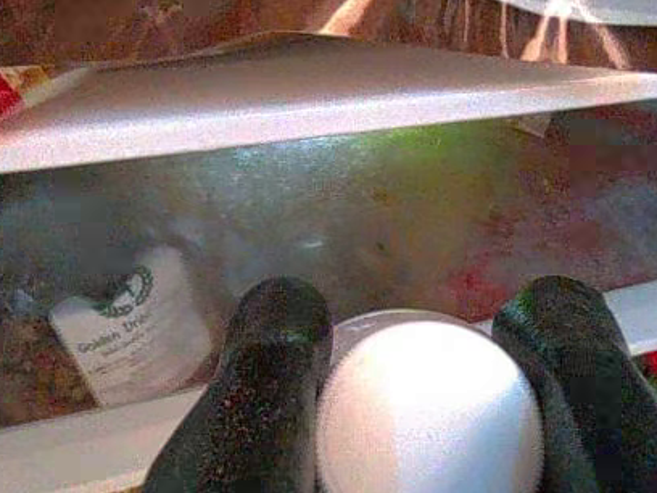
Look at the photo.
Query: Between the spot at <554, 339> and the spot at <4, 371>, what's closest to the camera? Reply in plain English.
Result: The spot at <554, 339>.
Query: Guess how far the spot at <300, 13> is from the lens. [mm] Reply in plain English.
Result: It's 138 mm away.
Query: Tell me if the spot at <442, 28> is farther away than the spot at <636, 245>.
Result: No
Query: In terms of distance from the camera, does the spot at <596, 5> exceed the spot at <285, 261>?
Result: No
